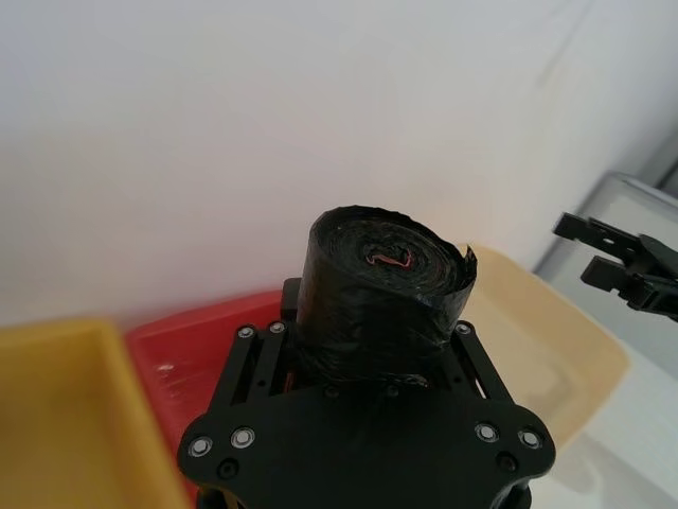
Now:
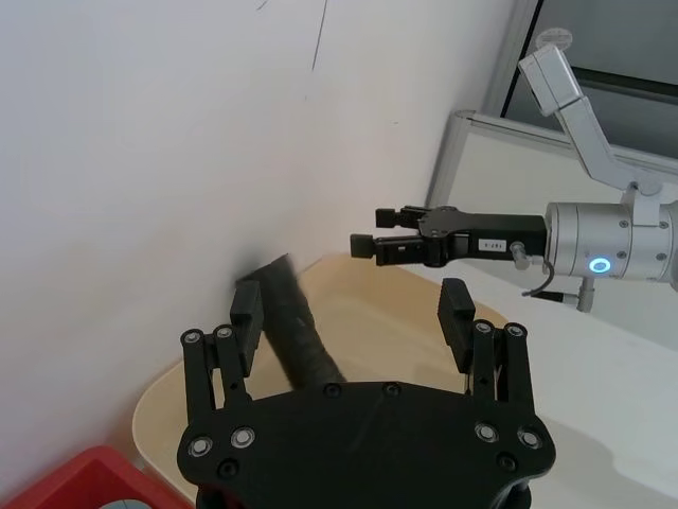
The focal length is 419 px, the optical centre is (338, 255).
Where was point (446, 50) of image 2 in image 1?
[627, 112]
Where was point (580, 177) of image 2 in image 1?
out of view
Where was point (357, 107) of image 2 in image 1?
[545, 132]
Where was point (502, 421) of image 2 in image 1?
on the gripper
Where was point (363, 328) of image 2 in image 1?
[480, 316]
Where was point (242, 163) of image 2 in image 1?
[464, 139]
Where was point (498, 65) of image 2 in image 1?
[664, 144]
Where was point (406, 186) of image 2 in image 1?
[546, 219]
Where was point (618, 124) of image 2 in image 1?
out of view
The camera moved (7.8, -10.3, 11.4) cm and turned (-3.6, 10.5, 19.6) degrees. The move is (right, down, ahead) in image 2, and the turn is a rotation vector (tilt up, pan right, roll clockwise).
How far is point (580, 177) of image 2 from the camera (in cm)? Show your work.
In image 1: out of view, so can't triangulate
Depth by eye ≈ 72.4 cm
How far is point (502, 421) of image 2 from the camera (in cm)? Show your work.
In image 1: it moves with the camera, so can't triangulate
Depth by eye ≈ 10.6 cm
